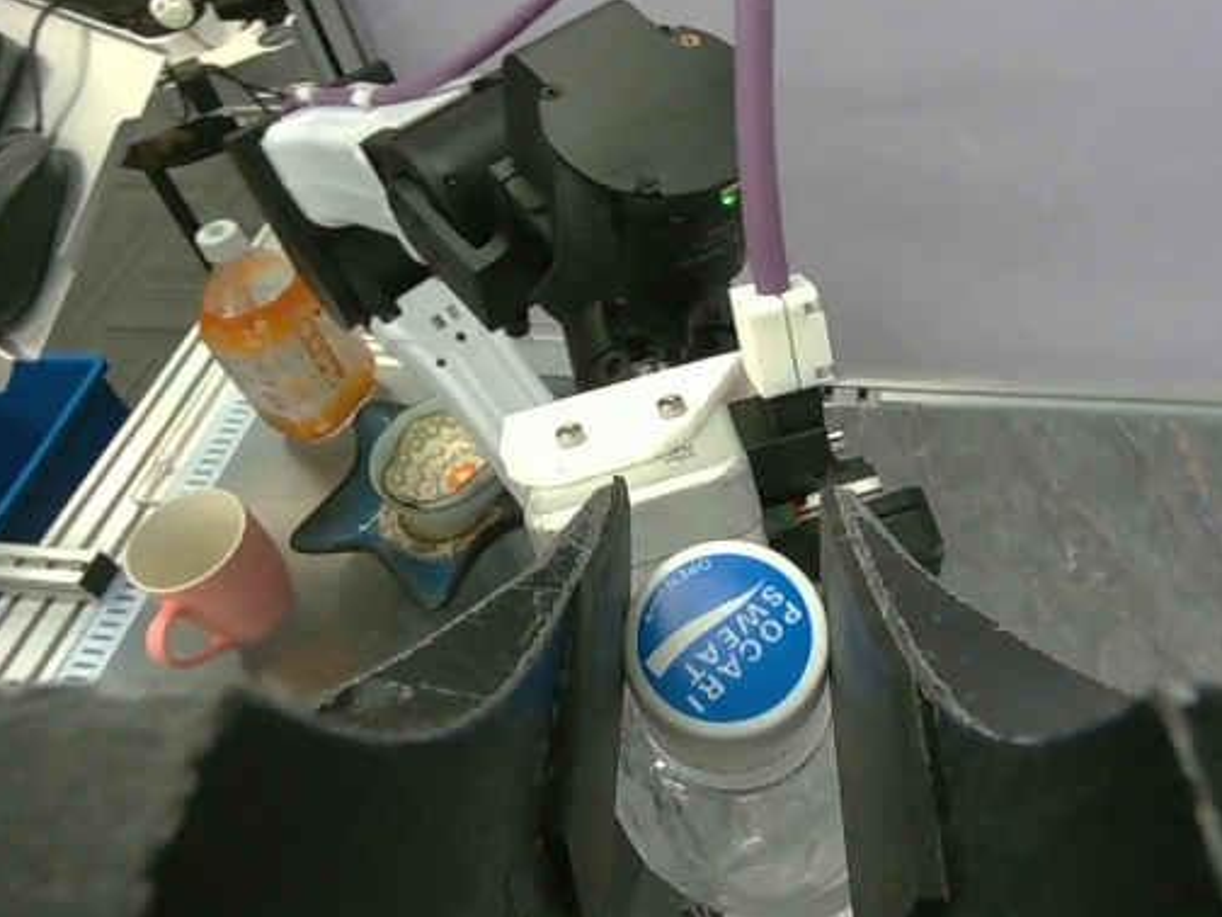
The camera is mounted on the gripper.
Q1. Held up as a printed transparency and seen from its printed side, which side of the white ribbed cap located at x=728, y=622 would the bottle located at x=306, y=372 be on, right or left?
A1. Left

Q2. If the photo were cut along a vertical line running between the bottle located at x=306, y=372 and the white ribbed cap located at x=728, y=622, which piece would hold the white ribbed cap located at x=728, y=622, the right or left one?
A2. Right

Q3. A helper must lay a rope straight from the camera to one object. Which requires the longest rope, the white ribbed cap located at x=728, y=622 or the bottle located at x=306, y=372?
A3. The bottle

